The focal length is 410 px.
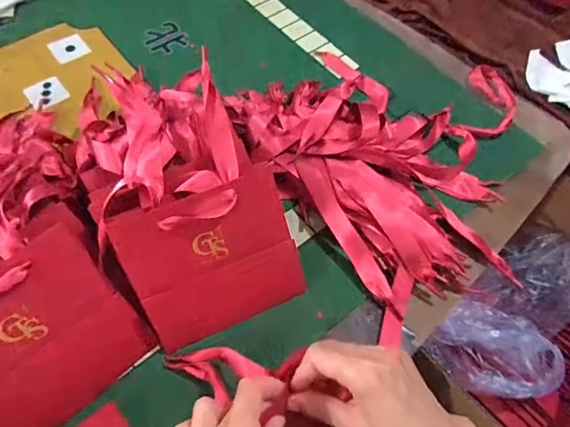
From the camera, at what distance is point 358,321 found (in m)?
0.409

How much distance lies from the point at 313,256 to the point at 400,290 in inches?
3.66

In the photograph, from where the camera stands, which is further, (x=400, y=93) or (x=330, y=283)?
(x=400, y=93)

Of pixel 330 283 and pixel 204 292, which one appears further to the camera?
pixel 330 283

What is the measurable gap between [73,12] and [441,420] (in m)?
0.664

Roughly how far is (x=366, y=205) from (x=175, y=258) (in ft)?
0.624

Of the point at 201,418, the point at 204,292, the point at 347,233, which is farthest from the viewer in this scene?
the point at 347,233

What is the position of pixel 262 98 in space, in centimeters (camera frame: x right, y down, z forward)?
(-2.7, -13.7, 49.3)

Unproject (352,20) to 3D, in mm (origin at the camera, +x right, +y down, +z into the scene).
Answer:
(100, -289, 620)

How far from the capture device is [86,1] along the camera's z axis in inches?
23.63

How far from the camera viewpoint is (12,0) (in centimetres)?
57.8

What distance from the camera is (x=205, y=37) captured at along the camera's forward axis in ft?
1.908

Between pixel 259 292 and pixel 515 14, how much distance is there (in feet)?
1.895

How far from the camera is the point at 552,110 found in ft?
1.724

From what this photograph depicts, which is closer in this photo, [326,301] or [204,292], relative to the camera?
[204,292]

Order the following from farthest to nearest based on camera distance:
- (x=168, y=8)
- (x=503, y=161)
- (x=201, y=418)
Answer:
(x=168, y=8)
(x=503, y=161)
(x=201, y=418)

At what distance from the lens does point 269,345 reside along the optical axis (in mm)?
424

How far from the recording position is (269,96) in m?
0.497

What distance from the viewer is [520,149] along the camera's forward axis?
0.518 metres

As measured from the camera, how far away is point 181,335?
37.1 centimetres

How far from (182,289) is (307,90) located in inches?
10.74

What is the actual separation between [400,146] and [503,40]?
30.3cm

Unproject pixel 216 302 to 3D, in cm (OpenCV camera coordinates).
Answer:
(-6.3, 8.1, 37.5)
